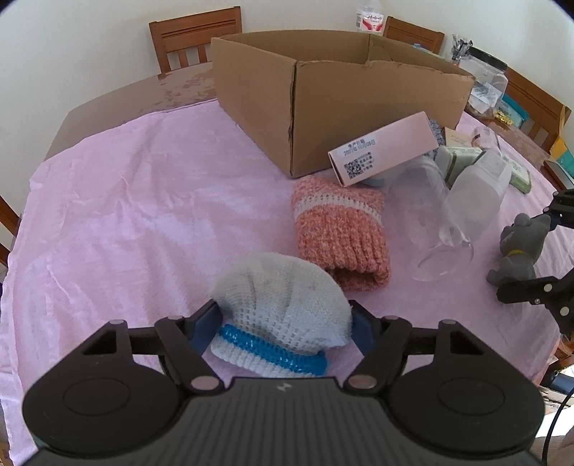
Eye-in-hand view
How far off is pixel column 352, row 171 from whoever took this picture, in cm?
17.8
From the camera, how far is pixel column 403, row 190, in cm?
18.7
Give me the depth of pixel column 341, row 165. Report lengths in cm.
17.8
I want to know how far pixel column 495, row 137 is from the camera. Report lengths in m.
0.263
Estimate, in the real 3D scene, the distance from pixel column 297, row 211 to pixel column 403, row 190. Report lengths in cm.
8.3
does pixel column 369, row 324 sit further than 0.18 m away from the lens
no
